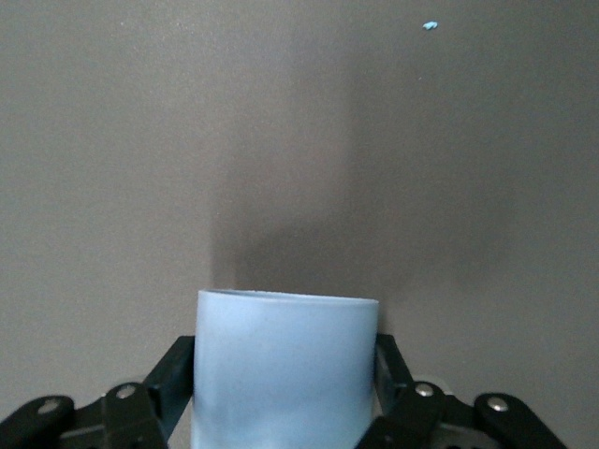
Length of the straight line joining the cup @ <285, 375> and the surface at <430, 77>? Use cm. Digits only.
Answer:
16.8
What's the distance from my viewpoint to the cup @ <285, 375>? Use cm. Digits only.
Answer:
11.6
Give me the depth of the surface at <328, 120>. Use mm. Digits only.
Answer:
195
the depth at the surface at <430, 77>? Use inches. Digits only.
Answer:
7.6
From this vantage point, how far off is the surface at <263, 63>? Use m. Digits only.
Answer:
0.195
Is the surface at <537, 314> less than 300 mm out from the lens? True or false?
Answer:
True.
